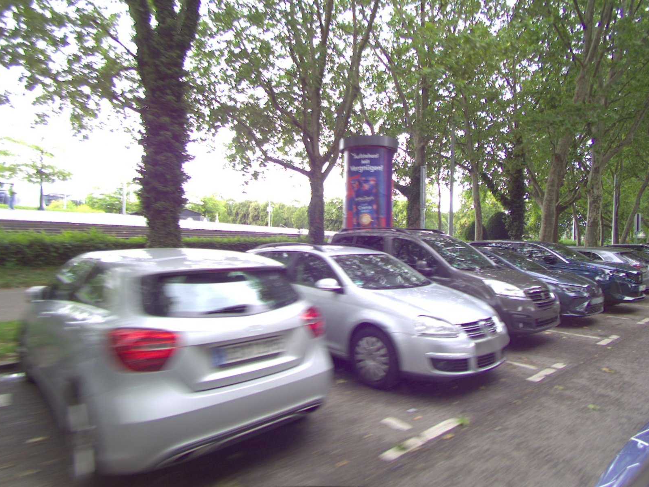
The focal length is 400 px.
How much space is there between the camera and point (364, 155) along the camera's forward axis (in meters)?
10.5

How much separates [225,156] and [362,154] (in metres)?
15.2

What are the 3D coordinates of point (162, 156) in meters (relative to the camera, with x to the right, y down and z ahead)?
(-5.29, -2.74, 13.03)

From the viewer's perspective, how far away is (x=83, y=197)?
255 feet

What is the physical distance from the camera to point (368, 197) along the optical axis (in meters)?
10.5

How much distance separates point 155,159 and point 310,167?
6.90 m

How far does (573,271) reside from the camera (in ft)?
26.7

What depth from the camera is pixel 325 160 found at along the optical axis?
17.6m

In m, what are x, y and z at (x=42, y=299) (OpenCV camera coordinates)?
(-2.71, 0.52, 3.86)

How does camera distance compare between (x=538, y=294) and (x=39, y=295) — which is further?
(x=538, y=294)

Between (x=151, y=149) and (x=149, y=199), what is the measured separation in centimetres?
158

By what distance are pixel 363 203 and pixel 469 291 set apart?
229 inches

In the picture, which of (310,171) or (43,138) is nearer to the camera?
(310,171)

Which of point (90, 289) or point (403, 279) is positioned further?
point (403, 279)

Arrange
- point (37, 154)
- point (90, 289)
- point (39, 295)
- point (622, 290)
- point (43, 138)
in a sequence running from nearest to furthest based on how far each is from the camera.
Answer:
point (90, 289)
point (39, 295)
point (622, 290)
point (43, 138)
point (37, 154)

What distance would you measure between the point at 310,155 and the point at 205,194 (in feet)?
196

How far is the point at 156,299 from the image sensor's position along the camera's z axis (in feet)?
15.1

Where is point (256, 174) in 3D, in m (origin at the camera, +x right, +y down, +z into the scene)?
(-2.95, -2.90, 17.53)

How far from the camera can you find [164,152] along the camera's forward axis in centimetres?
1303

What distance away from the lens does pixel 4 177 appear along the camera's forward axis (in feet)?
110

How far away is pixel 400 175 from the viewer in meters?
27.5

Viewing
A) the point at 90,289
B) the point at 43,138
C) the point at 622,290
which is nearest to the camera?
the point at 90,289

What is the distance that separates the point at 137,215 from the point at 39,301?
1105 centimetres
